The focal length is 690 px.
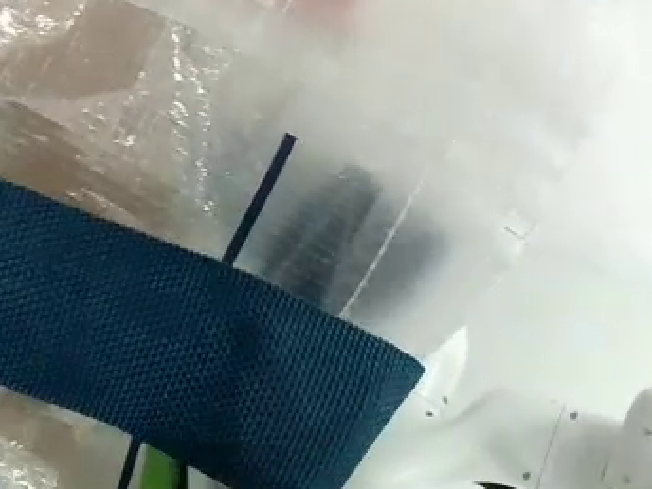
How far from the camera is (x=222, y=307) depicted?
117 millimetres

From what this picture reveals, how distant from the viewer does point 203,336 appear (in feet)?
0.380

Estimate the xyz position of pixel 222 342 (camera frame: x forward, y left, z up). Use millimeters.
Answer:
(115, 18, -17)

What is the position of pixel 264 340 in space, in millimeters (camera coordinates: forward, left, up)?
(115, 10, -16)

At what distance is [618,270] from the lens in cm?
103.4

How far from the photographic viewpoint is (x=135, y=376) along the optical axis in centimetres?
11.6

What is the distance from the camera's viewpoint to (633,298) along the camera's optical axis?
3.301 ft

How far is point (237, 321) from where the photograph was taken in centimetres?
11.6

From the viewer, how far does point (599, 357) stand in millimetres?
935

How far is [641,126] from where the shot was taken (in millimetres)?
880

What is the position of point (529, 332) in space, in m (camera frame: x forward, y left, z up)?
(0.973, -0.300, -0.124)

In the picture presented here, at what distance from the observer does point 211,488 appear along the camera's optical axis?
11.1 cm
